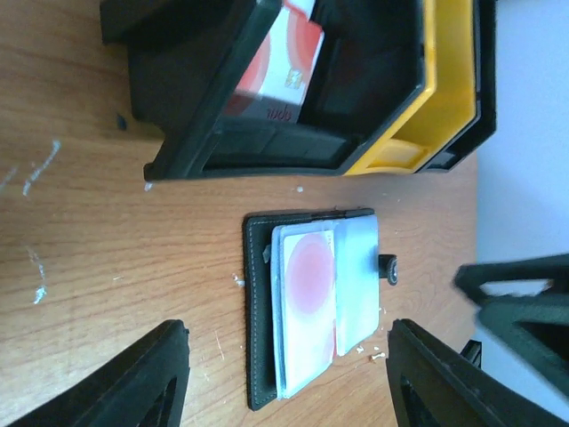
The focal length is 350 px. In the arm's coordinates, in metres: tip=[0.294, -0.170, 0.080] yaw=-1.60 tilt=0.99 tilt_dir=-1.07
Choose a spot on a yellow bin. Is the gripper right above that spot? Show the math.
Yellow bin: at (436, 117)
Where the gripper would land: (144, 302)
Offset right in the image ≈ 0.204 m
Offset up in the image ≈ 0.109 m
Image right, in the arm's axes = (cos(yaw), sin(yaw)) = (cos(-1.60), sin(-1.60)) = (-0.029, -1.000)
Image up, in the arm's axes = (-sin(yaw), cos(yaw)) = (1.000, -0.029)
Move = offset right * image right + offset up * image up = 0.204 * (-0.029, -1.000) + 0.109 * (1.000, -0.029) = (0.103, -0.207) m
New position = tip + move = (0.294, -0.170) + (0.103, -0.207) = (0.397, -0.377) m
Length of the move = sqrt(0.103^2 + (-0.207)^2) = 0.231 m
Lined up (within 0.02 m)? 0.231 >= 0.02, so no
